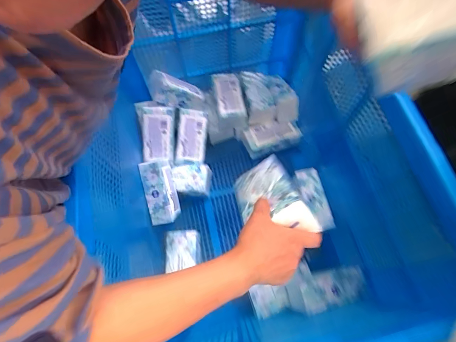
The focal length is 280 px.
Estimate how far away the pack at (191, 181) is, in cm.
86.9
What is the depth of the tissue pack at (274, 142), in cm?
91.2
